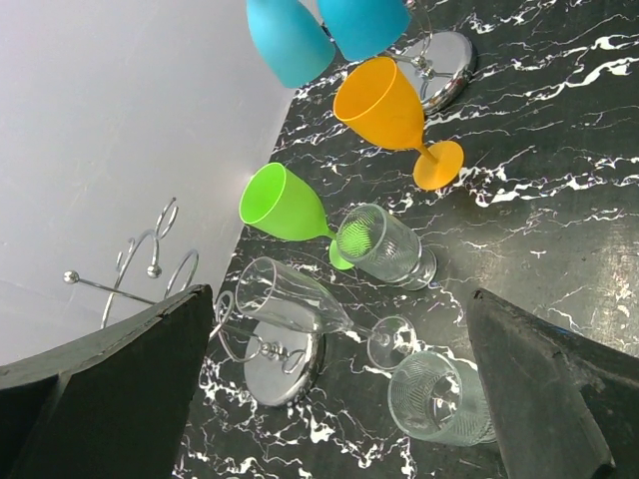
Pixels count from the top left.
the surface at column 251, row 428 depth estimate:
616 mm
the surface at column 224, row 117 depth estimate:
842 mm
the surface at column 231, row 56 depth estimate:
851 mm
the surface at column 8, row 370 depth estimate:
82 mm
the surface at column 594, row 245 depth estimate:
394 mm
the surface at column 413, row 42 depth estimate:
721 mm
